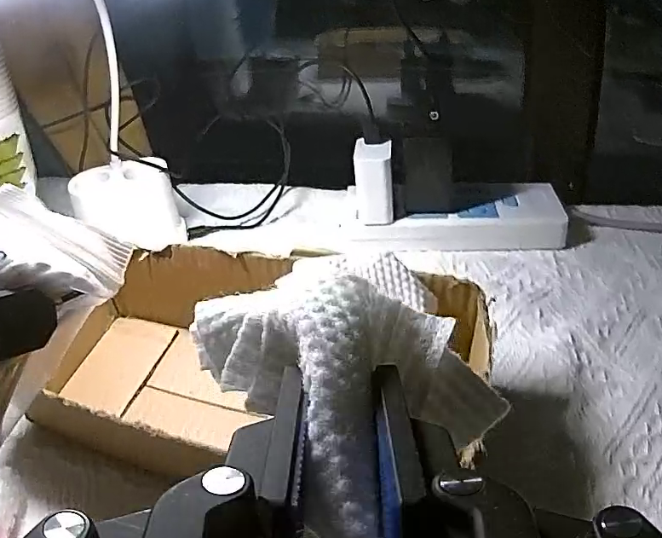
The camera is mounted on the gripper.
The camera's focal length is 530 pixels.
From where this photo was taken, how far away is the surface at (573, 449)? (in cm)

25.6 centimeters

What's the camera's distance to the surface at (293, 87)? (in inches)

18.8 inches

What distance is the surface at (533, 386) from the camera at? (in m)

0.296 meters

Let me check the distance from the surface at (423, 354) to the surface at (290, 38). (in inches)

16.0 inches

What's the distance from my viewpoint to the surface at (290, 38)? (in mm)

453 millimeters

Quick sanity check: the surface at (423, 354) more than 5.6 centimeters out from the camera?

yes

